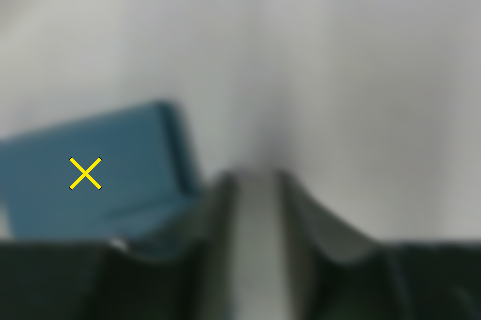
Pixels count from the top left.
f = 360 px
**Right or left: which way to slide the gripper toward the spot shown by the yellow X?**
Horizontally, the spot shown by the yellow X is offset from the gripper to the left.

